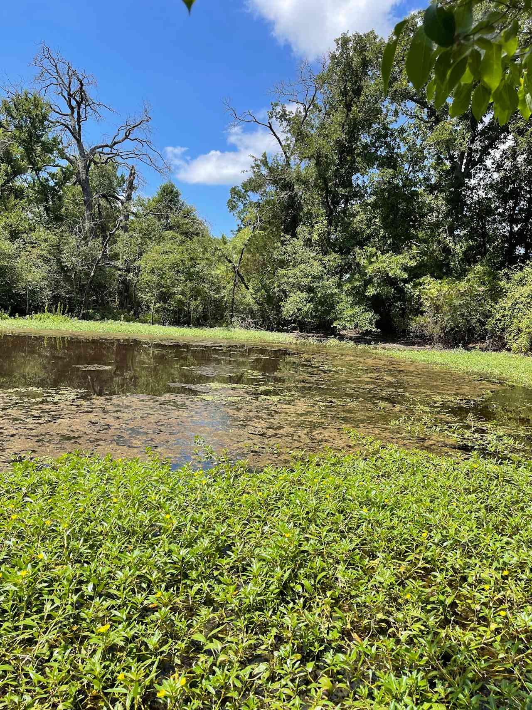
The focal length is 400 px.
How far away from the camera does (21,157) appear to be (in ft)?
93.9

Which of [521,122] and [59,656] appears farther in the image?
[521,122]

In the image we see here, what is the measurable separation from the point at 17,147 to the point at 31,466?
32.5 m

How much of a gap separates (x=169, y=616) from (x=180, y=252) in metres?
24.0

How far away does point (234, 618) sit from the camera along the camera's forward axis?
2146 mm

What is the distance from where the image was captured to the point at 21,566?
2211 millimetres

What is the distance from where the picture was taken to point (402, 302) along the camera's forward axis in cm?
2327

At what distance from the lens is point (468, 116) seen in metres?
21.5

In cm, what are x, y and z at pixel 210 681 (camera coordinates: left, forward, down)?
(23, 170, 139)

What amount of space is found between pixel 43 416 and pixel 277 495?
4.01 m

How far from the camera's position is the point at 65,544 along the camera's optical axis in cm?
243

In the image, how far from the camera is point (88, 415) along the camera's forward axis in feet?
19.6

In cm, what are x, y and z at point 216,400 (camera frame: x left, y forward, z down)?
(93, 752, 85)

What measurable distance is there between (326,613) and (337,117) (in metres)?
25.7

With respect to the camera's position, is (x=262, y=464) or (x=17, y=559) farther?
(x=262, y=464)

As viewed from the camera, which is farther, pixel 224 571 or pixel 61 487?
pixel 61 487

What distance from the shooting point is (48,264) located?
74.0 feet

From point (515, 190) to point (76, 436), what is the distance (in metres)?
26.5

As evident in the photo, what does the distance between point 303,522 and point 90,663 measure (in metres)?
1.55

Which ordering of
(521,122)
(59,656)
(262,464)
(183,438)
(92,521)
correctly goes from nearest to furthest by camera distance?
(59,656) < (92,521) < (262,464) < (183,438) < (521,122)

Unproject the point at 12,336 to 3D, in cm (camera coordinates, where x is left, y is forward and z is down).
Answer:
(918, 1454, -66)

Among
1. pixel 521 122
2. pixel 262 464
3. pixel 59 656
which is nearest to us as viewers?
pixel 59 656

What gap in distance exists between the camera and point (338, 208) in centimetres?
2550
